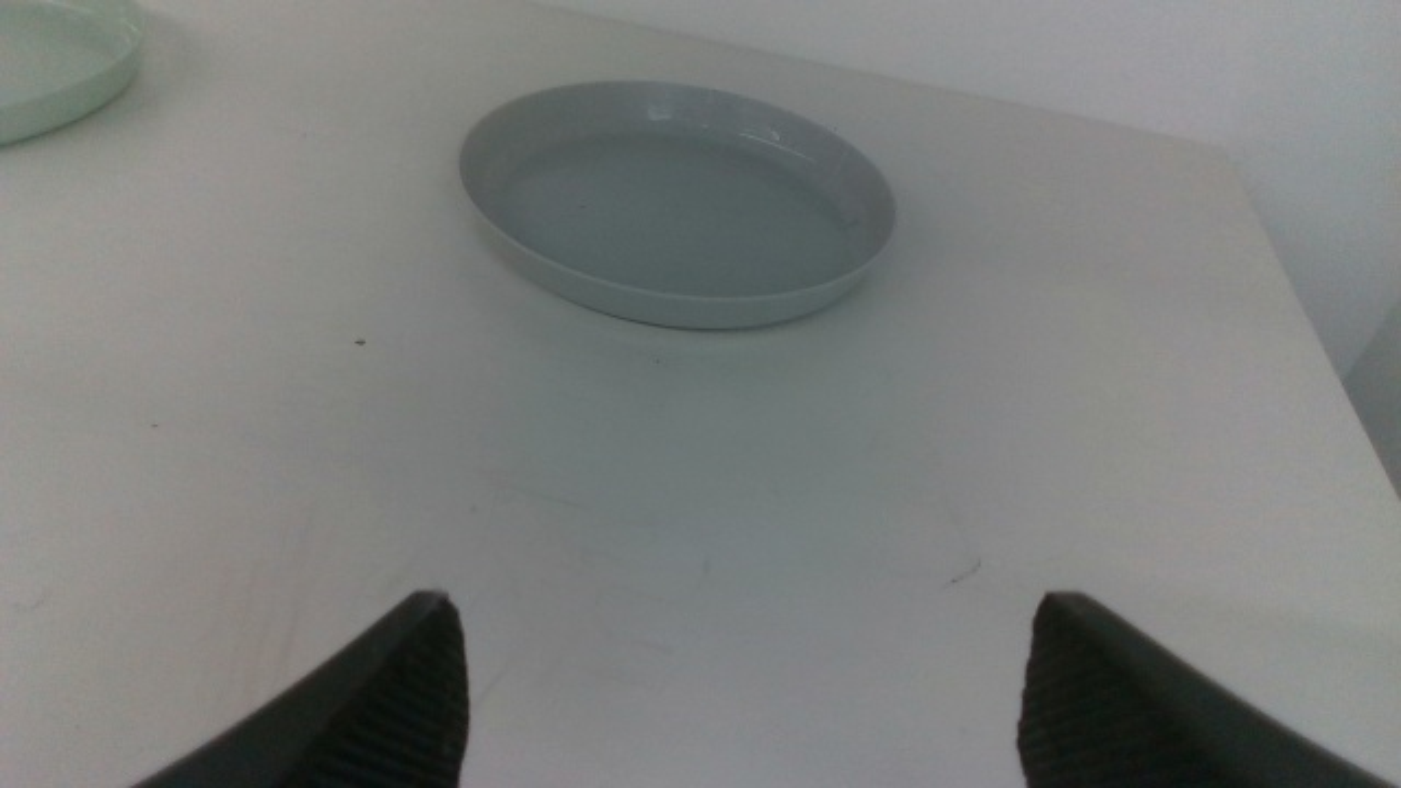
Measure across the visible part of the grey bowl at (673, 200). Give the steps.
Actual span ≈ 17.8 cm
Opposite edges: (462, 175), (889, 236)
Apparent span = √((889 − 462)² + (236 − 175)²) = 431 px
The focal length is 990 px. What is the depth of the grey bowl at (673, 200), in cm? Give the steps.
Depth = focal length × actual span / apparent span = 990 × 17.8 / 431 = 40.9 cm
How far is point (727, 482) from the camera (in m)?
0.307
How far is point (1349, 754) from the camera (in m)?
0.256
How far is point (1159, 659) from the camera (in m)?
0.098
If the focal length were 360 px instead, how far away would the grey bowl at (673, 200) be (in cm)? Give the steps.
Depth = focal length × actual span / apparent span = 360 × 17.8 / 431 = 14.9 cm
